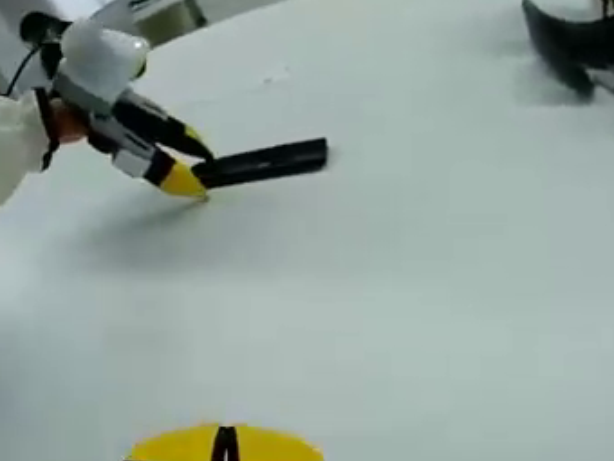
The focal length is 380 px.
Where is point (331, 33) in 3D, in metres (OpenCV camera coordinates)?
(0.057, -0.342, 0.607)

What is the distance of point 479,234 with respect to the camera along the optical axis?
0.25 metres

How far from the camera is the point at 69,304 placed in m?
0.33

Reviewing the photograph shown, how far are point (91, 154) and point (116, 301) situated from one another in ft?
1.35

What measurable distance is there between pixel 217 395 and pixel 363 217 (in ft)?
0.54

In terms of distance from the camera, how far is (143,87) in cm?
77.0

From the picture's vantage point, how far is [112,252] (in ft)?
1.18

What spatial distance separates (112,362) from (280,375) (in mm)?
143

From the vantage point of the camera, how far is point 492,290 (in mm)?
216

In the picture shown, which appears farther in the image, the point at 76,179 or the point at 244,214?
the point at 76,179

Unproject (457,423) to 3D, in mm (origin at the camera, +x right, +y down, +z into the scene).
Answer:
(84, 97, 170)

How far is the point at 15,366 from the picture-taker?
0.925 ft

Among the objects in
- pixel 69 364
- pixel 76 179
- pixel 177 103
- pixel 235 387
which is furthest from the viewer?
pixel 177 103

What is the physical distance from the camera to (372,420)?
0.19 meters

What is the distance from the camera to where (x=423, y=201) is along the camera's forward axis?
0.927 ft

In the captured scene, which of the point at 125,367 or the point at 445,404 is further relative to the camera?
the point at 125,367

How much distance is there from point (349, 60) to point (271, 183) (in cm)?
25.9

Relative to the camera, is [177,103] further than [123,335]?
Yes

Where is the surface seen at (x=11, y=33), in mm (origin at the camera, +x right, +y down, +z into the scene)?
(-2559, -1883, 2351)

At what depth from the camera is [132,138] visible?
30.9 centimetres

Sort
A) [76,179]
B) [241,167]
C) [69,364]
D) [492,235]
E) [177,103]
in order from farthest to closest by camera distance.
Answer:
1. [177,103]
2. [76,179]
3. [241,167]
4. [69,364]
5. [492,235]

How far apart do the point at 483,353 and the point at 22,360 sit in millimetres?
395

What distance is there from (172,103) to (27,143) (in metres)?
0.38
